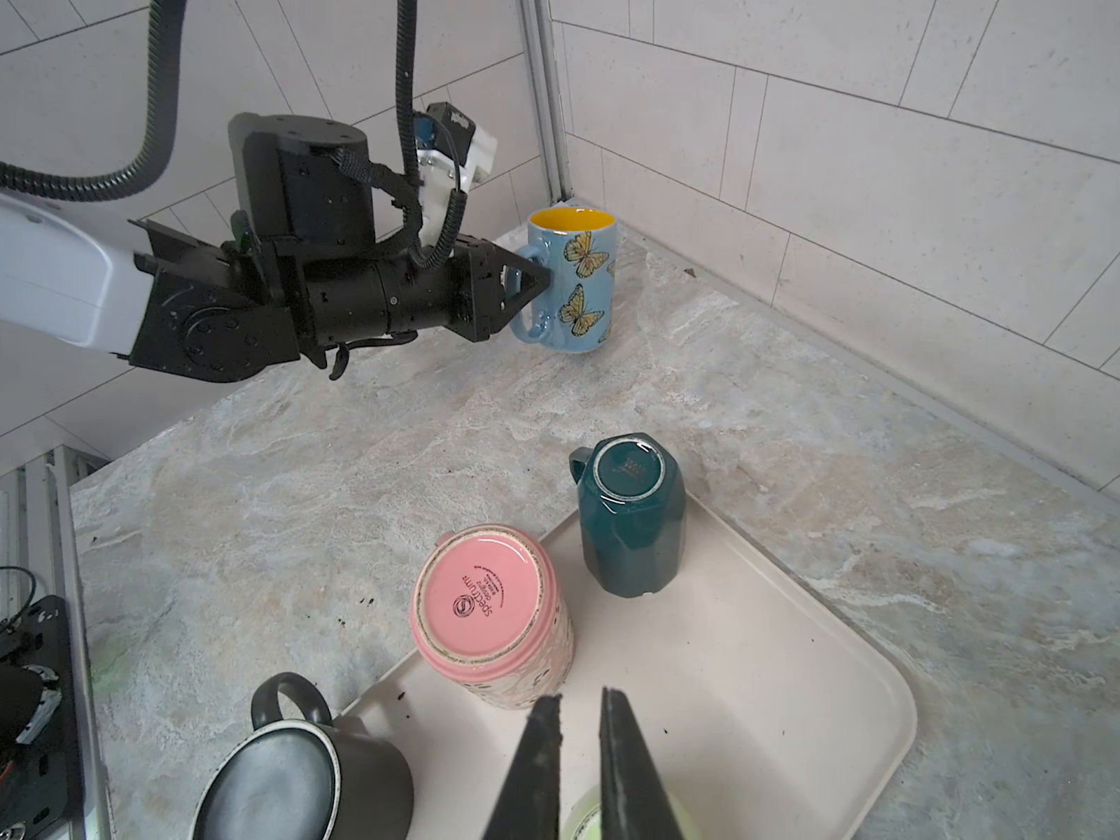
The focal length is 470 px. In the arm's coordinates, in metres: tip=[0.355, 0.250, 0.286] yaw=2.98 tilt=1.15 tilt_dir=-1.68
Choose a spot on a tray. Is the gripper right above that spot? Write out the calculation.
Tray: pixel (773, 707)
Going straight down, the gripper lands at: (618, 816)
Offset right in the picture ≈ 0.110 m
Offset up in the picture ≈ 0.055 m
Picture right, in the arm's axes = (cos(yaw), sin(yaw)) = (cos(2.98), sin(2.98)) = (-0.987, 0.161)
Picture up, in the arm's axes = (-sin(yaw), cos(yaw)) = (-0.161, -0.987)
Move = offset right × picture right + offset up × picture up = 0.110 × (-0.987, 0.161) + 0.055 × (-0.161, -0.987) = (-0.117, -0.037) m
Target = tip + move = (0.355, 0.250) + (-0.117, -0.037) = (0.238, 0.213) m
Length of the move = √((-0.117)² + (-0.037)²) = 0.123 m
Lined up (within 0.02 m)? 0.123 ≥ 0.02, so no
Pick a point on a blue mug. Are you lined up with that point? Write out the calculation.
Blue mug: pixel (572, 234)
Going straight down, the gripper lands at: (618, 816)
Offset right in the picture ≈ -0.013 m
Offset up in the picture ≈ 0.382 m
Picture right, in the arm's axes = (cos(yaw), sin(yaw)) = (cos(2.98), sin(2.98)) = (-0.987, 0.161)
Picture up, in the arm's axes = (-sin(yaw), cos(yaw)) = (-0.161, -0.987)
Move = offset right × picture right + offset up × picture up = -0.013 × (-0.987, 0.161) + 0.382 × (-0.161, -0.987) = (-0.049, -0.379) m
Target = tip + move = (0.355, 0.250) + (-0.049, -0.379) = (0.306, -0.129) m
Length of the move = √((-0.049)² + (-0.379)²) = 0.382 m
Lined up (within 0.02 m)? 0.382 ≥ 0.02, so no
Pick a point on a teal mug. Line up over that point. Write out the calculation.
Teal mug: pixel (628, 477)
Going straight down, the gripper lands at: (618, 816)
Offset right in the picture ≈ 0.019 m
Offset up in the picture ≈ 0.160 m
Picture right, in the arm's axes = (cos(yaw), sin(yaw)) = (cos(2.98), sin(2.98)) = (-0.987, 0.161)
Picture up, in the arm's axes = (-sin(yaw), cos(yaw)) = (-0.161, -0.987)
Move = offset right × picture right + offset up × picture up = 0.019 × (-0.987, 0.161) + 0.160 × (-0.161, -0.987) = (-0.045, -0.155) m
Target = tip + move = (0.355, 0.250) + (-0.045, -0.155) = (0.310, 0.095) m
Length of the move = √((-0.045)² + (-0.155)²) = 0.161 m
Lined up already (within 0.02 m)? 0.161 ≥ 0.02, so no
